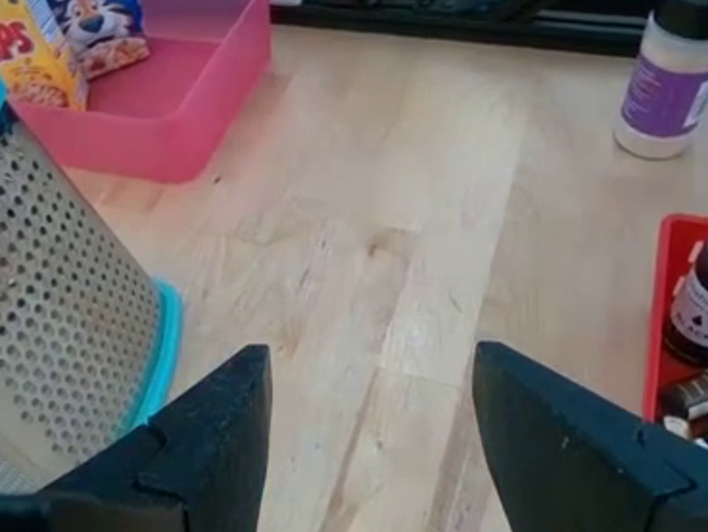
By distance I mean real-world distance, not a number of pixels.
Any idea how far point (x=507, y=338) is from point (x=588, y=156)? 15.3 centimeters or so.
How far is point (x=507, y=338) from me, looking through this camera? Maybe 34.8 centimeters.
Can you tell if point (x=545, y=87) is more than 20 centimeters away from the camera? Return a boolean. true
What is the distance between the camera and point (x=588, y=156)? Close to 42.4 centimeters.
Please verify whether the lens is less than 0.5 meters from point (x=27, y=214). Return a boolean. true
